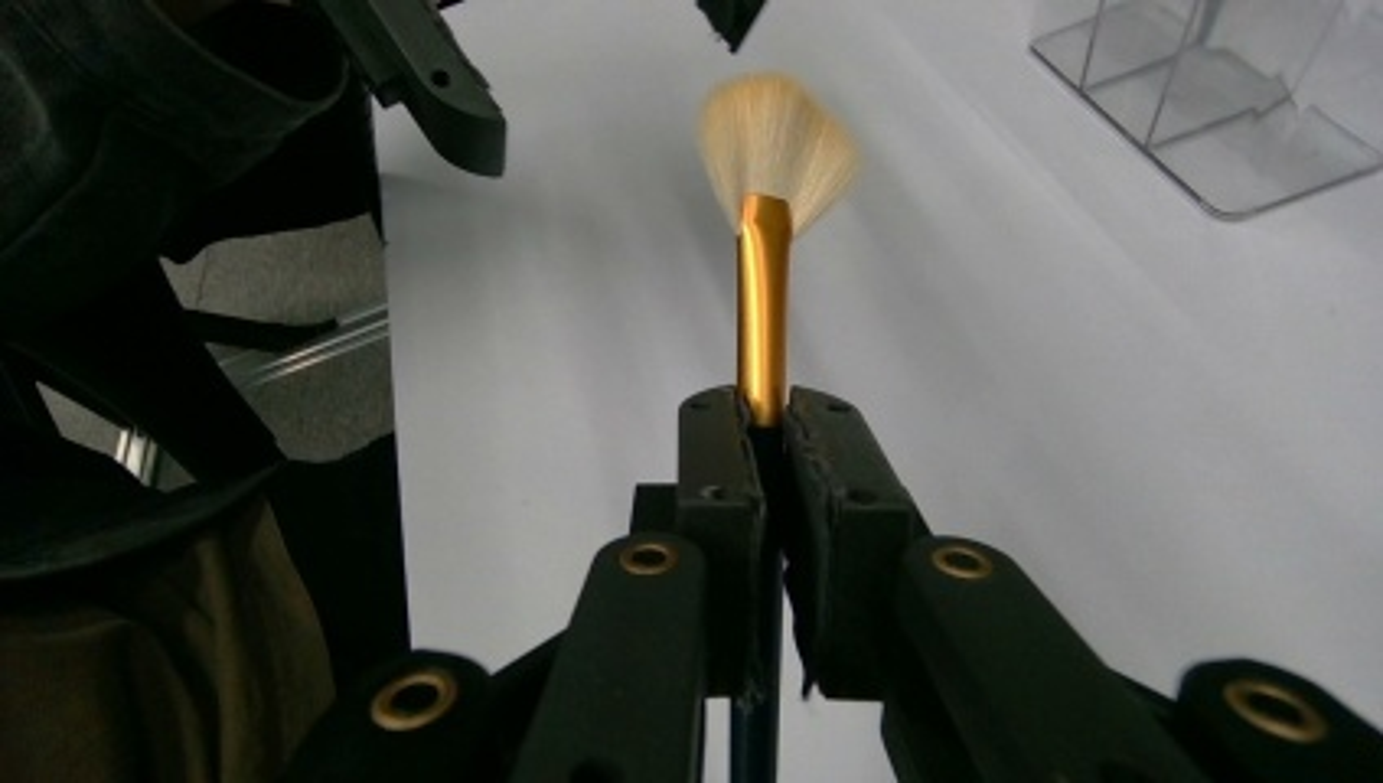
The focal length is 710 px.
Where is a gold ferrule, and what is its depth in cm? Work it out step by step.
Location: (764, 216)
Opposite edges: (764, 197), (764, 425)
Size in pixels = 425 − 197 = 228 px
Actual size ≈ 2.9 cm
Depth = focal length × actual size / size in pixels = 710 × 2.9 / 228 = 9.0 cm
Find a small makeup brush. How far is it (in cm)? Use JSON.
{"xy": [781, 154], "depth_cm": 9.1}
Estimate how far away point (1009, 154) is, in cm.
27.4
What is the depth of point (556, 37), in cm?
39.9
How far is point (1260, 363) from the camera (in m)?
0.205
